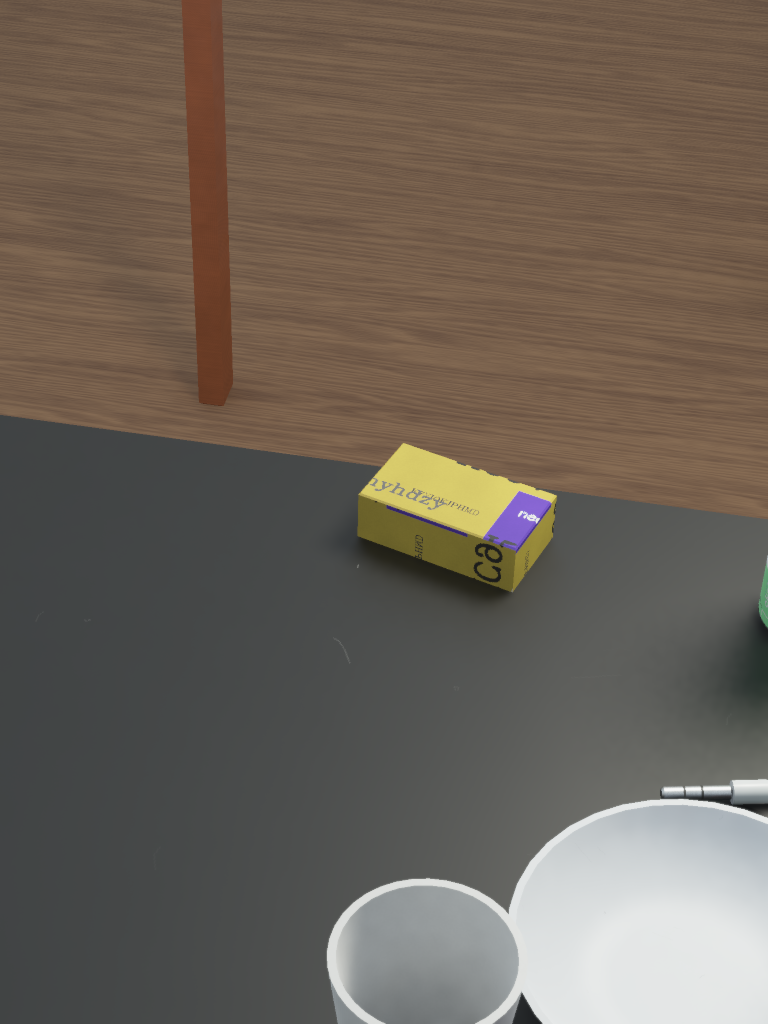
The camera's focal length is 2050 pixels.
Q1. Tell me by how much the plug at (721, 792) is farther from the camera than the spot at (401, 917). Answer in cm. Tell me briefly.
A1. 13.6 centimeters more distance.

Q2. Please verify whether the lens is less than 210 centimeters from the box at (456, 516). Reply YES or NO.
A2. YES

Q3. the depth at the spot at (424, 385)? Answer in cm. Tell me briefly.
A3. 265.6 centimeters from the camera.

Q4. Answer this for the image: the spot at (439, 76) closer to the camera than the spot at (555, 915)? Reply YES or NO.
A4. NO

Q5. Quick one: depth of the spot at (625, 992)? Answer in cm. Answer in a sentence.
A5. The spot at (625, 992) sits about 78.4 centimeters away.

